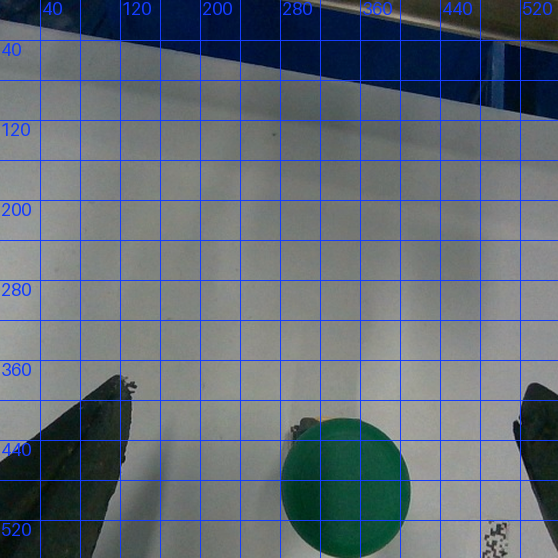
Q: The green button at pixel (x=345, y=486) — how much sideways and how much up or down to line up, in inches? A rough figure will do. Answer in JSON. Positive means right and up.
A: {"right_in": 0, "up_in": -2}
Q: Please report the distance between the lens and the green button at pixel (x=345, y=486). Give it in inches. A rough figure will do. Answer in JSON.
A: {"estimate_in": 5}
